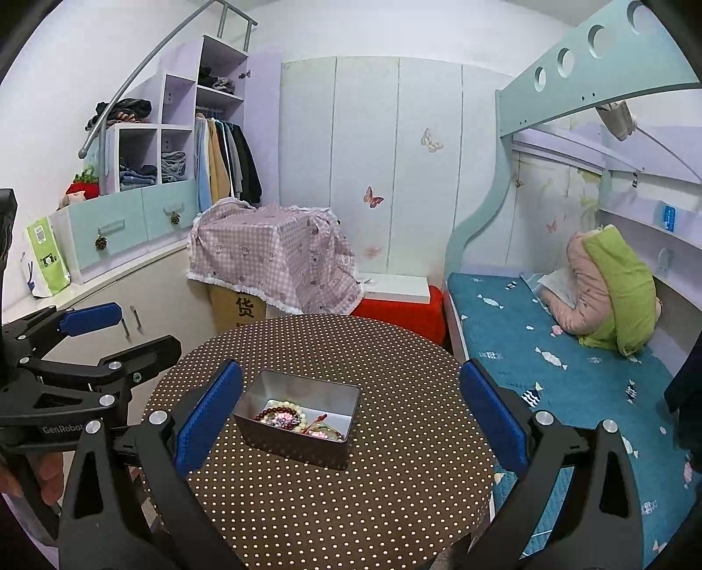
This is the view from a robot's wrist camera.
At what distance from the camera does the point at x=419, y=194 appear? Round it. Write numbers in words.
One hundred fifty-five centimetres.
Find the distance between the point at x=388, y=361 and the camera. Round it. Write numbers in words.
Forty-eight centimetres.
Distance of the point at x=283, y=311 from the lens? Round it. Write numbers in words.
One hundred twelve centimetres.
